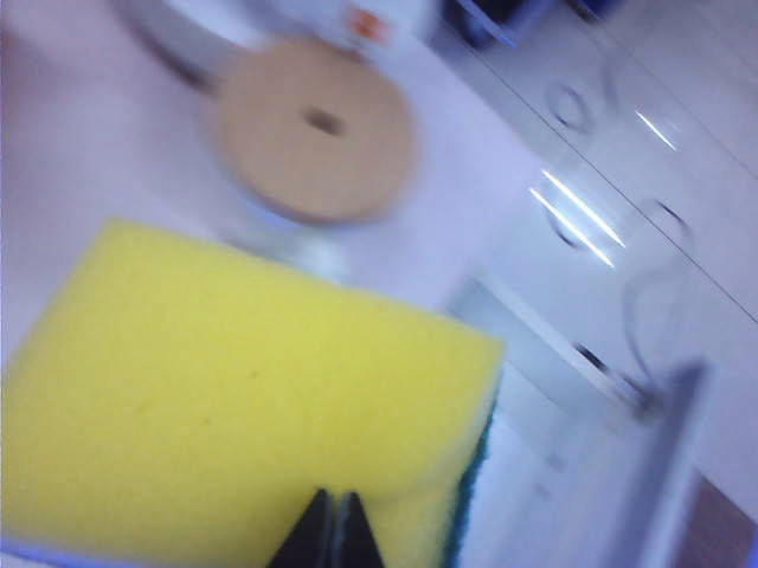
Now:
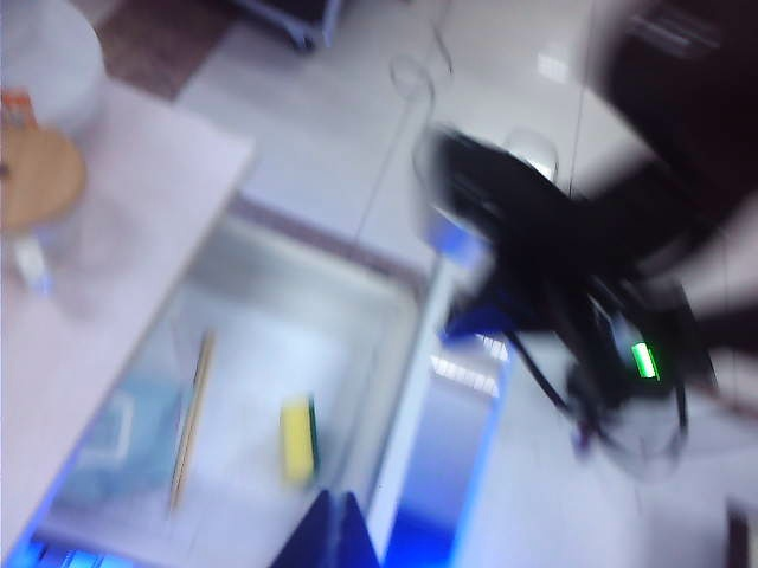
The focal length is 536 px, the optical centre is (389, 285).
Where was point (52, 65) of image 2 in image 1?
out of view
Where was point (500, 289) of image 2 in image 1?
moved
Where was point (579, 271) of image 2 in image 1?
out of view
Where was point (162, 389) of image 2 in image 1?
hidden
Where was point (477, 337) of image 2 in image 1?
moved
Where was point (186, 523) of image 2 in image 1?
out of view
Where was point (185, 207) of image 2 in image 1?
[459, 228]
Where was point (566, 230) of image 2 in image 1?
out of view
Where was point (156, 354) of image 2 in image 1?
hidden
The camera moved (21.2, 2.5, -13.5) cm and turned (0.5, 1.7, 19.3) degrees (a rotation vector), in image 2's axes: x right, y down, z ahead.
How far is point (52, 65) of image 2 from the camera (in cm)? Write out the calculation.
Match in image 1: out of view, so can't triangulate
Estimated depth ≈ 46.8 cm
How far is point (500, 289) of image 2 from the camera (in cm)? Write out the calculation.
Match in image 1: it moved, so can't triangulate
Estimated depth ≈ 29.0 cm
